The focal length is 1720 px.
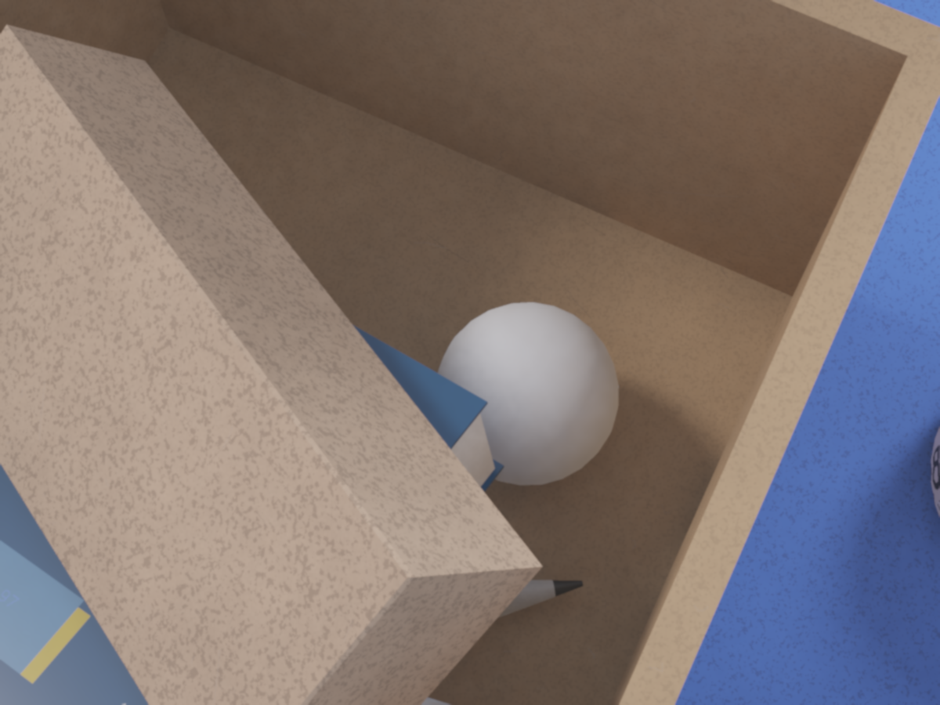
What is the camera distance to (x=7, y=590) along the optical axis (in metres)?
0.42

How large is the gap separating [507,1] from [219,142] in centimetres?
15.2

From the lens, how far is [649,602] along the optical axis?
0.54m

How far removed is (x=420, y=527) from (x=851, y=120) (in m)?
0.17

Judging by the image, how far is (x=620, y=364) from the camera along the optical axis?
56.8 centimetres

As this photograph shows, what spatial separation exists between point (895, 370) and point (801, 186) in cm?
9.8

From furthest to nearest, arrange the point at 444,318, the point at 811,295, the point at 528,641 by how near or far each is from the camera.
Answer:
the point at 444,318 > the point at 528,641 > the point at 811,295

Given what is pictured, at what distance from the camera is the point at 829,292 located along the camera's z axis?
0.40m

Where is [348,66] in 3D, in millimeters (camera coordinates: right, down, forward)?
(-41, -95, 571)

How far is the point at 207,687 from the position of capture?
1.258 ft

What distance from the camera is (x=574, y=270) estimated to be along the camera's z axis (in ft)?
1.90

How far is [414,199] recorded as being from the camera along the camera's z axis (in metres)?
0.59

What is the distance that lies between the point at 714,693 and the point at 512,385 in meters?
0.12

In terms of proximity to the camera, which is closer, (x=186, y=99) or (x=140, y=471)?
(x=140, y=471)

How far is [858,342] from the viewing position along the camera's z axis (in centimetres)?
57.3

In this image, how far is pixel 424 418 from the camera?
0.41 meters

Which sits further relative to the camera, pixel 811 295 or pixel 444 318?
pixel 444 318

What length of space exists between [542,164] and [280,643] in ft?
0.80

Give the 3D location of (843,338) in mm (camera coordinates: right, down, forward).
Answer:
(125, -5, 574)

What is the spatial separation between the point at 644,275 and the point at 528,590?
11.7cm

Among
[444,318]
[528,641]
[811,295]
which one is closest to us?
[811,295]

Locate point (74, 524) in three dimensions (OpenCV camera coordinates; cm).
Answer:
(-9.5, 4.1, 41.2)
